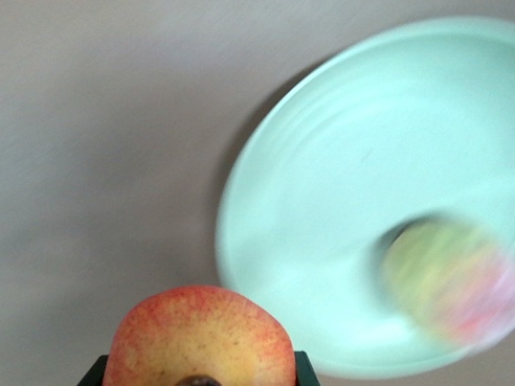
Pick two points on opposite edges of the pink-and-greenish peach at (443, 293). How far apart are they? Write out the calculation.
Actual span ≈ 6.3 cm
Edge pixels: (414, 323), (495, 241)
Span in the image = √((495 - 414)² + (323 - 241)²) = 115 px
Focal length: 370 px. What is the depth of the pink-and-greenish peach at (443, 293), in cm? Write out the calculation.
Distance = focal length · actual span / span in the image = 370 · 6.3 / 115 = 20.3 cm
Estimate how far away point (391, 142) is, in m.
0.21
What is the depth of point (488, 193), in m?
0.23
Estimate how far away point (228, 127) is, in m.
0.21
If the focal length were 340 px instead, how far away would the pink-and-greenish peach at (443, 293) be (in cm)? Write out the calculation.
Distance = focal length · actual span / span in the image = 340 · 6.3 / 115 = 18.6 cm
